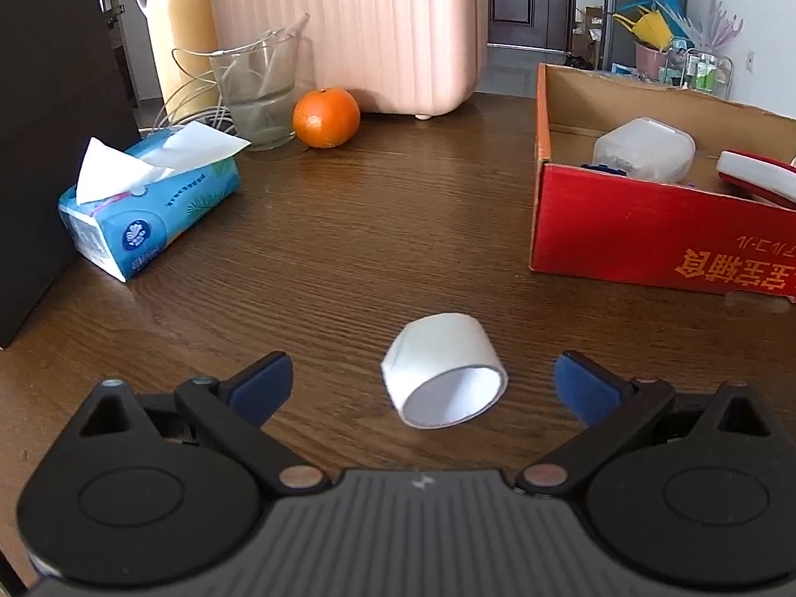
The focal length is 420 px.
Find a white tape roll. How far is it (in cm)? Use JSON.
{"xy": [444, 370], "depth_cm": 13.8}
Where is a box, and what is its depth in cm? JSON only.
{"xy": [685, 237], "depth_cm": 19.1}
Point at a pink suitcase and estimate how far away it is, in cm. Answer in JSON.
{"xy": [355, 8], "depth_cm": 34.9}
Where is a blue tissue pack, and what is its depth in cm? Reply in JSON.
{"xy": [148, 209], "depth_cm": 24.3}
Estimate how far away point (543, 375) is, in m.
0.182
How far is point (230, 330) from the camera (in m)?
0.209
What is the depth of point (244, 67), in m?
0.348
